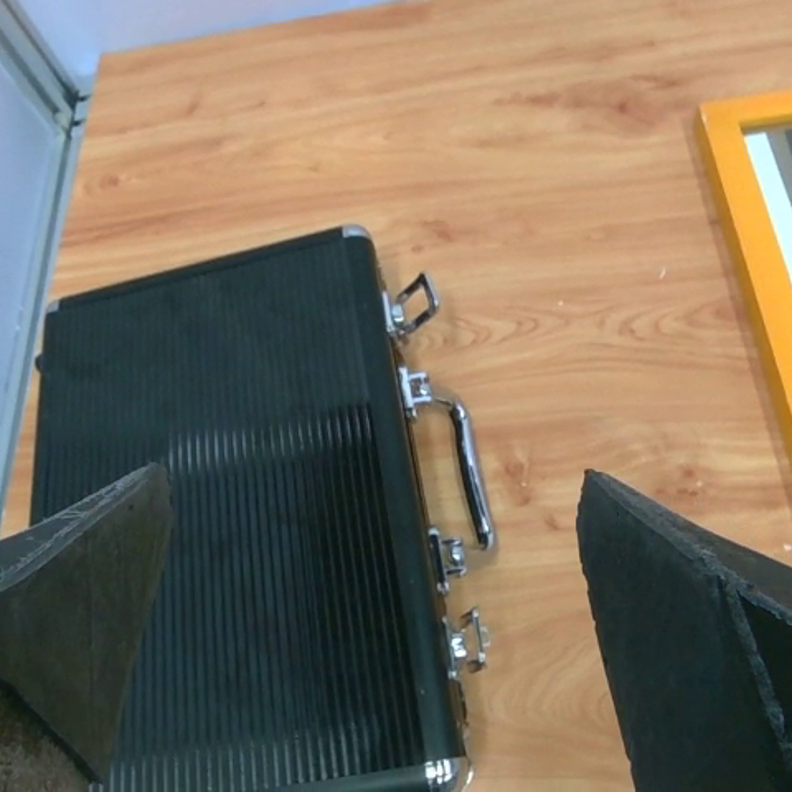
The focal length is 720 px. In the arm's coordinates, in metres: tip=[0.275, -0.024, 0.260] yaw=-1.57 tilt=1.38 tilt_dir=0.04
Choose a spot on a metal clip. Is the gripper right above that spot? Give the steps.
Metal clip: pixel (464, 659)
Where the gripper would land: (458, 641)
Error right in the image ~ 0.002 m
Error up in the image ~ -0.007 m
Image right, in the arm's axes = (cos(yaw), sin(yaw)) = (cos(-1.57), sin(-1.57)) = (0.001, -1.000)
Image up, in the arm's axes = (-sin(yaw), cos(yaw)) = (1.000, 0.001)
Move = error right * image right + error up * image up = 0.002 * (0.001, -1.000) + (-0.007) * (1.000, 0.001) = (-0.007, -0.002) m
New position = tip + move = (0.275, -0.024) + (-0.007, -0.002) = (0.268, -0.026) m
Distance to move = sqrt((-0.007)**2 + (-0.002)**2) = 0.007 m
Lined up (within 0.02 m)? 0.007 < 0.02, so yes
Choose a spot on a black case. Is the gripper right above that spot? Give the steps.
Black case: pixel (221, 363)
Where the gripper would land: (458, 641)
Error right in the image ~ -0.121 m
Error up in the image ~ 0.145 m
Image right, in the arm's axes = (cos(yaw), sin(yaw)) = (cos(-1.57), sin(-1.57)) = (0.001, -1.000)
Image up, in the arm's axes = (-sin(yaw), cos(yaw)) = (1.000, 0.001)
Move = error right * image right + error up * image up = -0.121 * (0.001, -1.000) + 0.145 * (1.000, 0.001) = (0.145, 0.121) m
New position = tip + move = (0.275, -0.024) + (0.145, 0.121) = (0.420, 0.097) m
Distance to move = sqrt(0.145**2 + 0.121**2) = 0.189 m
Lined up (within 0.02 m)? 0.189 >= 0.02, so no
